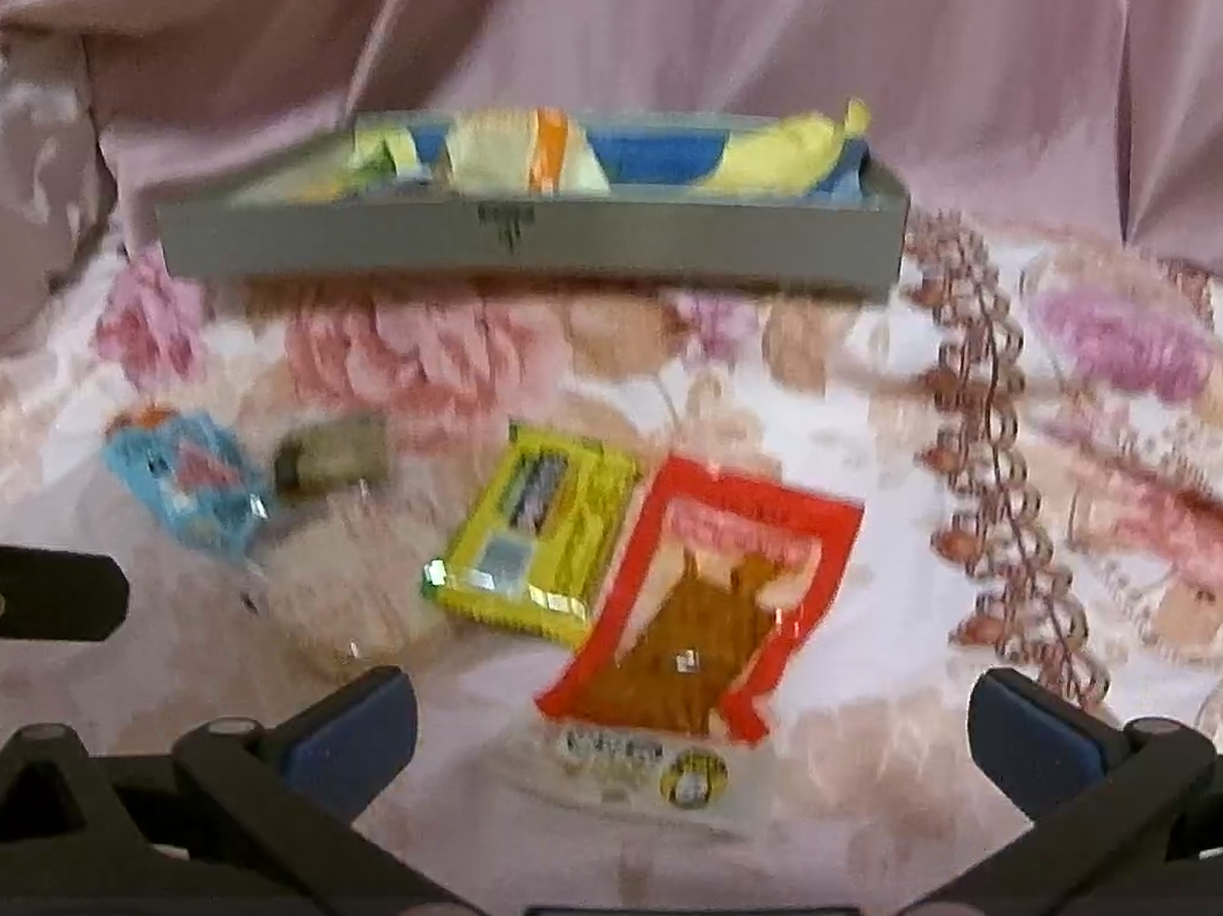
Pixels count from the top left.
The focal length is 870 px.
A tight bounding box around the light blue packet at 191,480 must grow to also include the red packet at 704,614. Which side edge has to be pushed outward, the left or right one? right
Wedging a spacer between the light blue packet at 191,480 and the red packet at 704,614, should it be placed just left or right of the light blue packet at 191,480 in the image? right
